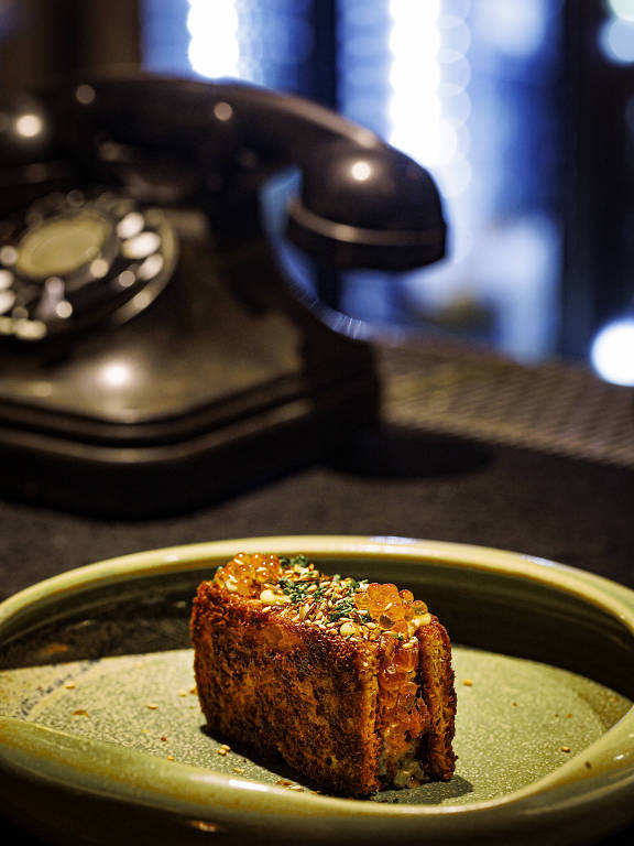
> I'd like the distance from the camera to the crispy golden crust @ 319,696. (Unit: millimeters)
390 mm
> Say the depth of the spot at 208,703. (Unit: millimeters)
423 mm
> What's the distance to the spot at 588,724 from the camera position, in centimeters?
42.0 cm
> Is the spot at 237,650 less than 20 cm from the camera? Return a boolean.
false
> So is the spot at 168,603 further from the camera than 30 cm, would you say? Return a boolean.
true
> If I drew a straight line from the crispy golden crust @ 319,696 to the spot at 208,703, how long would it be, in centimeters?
4.4 cm
